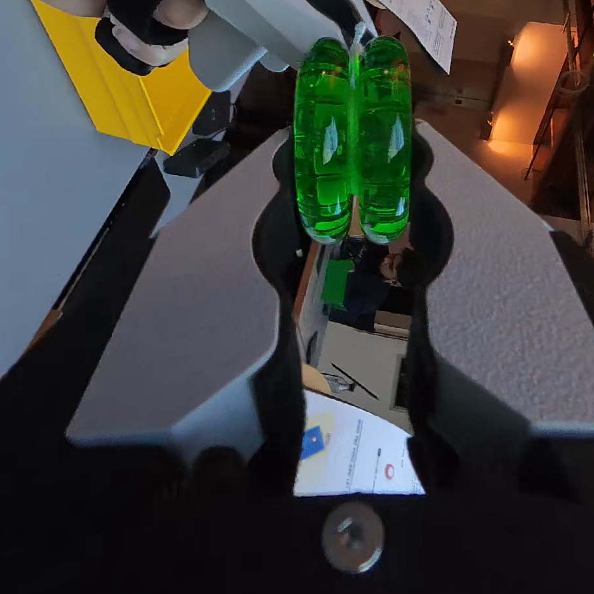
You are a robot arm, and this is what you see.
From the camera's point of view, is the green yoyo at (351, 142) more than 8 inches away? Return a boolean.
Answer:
False
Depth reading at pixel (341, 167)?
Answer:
That's 4.6 inches.
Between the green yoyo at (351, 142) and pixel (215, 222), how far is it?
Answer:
The distance is about 1.5 inches.
